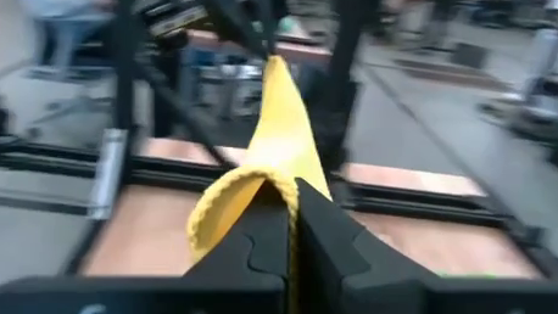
estimated depth of the spot at x=135, y=94 (m):
0.64
distant one of the spot at x=455, y=68, the spot at x=22, y=69:
spot at x=455, y=68
measured depth of the spot at x=407, y=24 (m):
4.90
the spot at x=399, y=100 depth (from camera) (m):
3.90
the spot at x=95, y=219 distance to camera (m):
0.61
